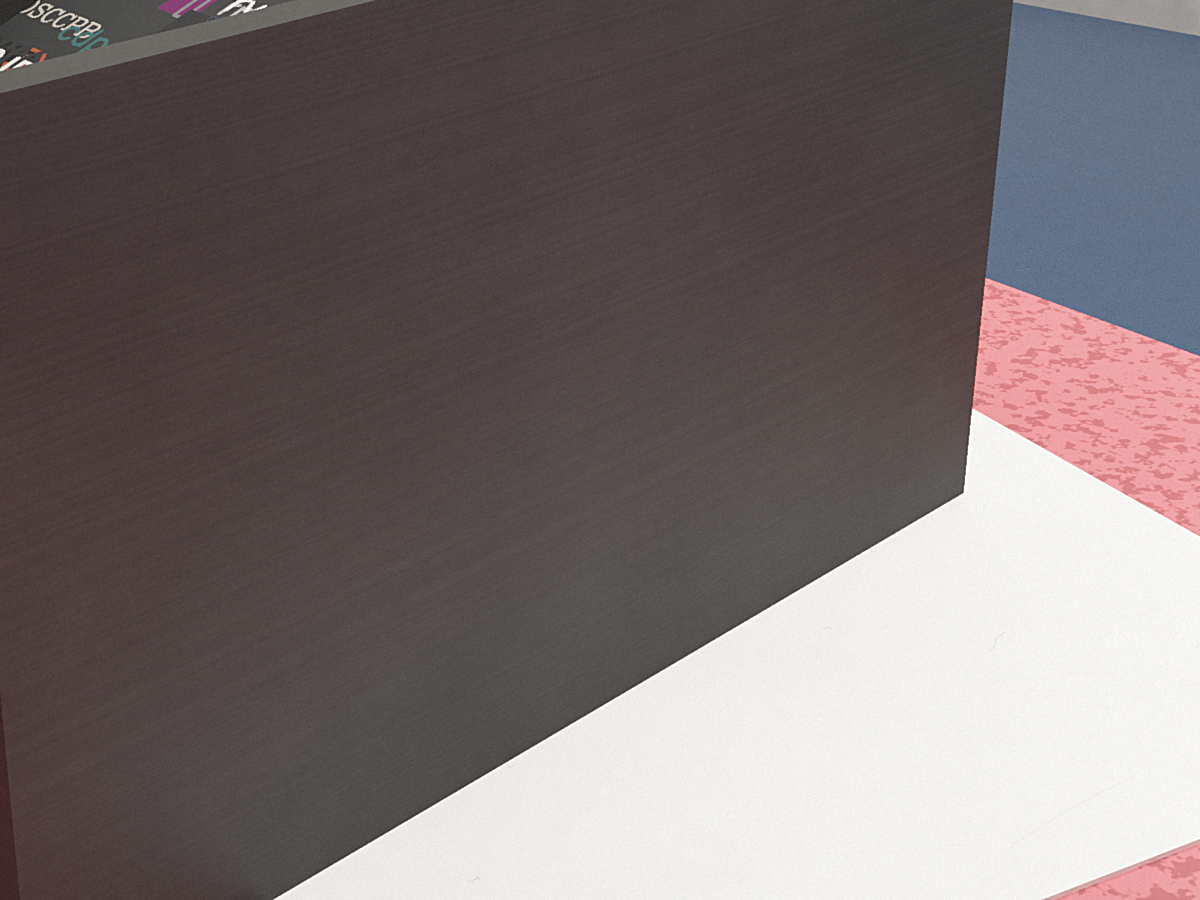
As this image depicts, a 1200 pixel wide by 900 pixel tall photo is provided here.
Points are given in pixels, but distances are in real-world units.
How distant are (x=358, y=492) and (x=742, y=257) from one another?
0.117 metres

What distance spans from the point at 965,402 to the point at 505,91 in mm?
213

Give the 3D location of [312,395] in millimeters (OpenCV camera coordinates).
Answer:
(-51, -10, 425)

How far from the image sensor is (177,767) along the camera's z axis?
1.399 ft

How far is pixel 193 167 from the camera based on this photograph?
38.7cm

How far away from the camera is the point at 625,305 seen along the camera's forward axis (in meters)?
0.488

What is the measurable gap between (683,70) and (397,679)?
134 millimetres

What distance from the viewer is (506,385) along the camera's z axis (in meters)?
0.466

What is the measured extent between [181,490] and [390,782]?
0.096 m

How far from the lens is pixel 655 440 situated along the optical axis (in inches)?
20.11

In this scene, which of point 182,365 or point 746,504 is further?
point 746,504

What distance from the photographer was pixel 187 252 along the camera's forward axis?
1.284 ft

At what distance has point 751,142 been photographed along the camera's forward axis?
1.657 feet

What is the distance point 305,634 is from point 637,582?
101mm

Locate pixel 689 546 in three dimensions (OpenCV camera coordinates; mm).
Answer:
(20, 22, 533)

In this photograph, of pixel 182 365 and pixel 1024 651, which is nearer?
pixel 182 365

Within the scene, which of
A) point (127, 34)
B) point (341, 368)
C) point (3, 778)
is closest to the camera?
point (3, 778)

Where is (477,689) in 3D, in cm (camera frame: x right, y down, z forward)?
(-2.5, 4.9, 48.8)

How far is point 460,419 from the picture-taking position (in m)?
0.458

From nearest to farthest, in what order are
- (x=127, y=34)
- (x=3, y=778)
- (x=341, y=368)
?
(x=3, y=778) < (x=341, y=368) < (x=127, y=34)

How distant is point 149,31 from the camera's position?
1.705 feet

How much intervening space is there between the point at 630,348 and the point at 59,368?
14.8 centimetres

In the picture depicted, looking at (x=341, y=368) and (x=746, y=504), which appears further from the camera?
(x=746, y=504)
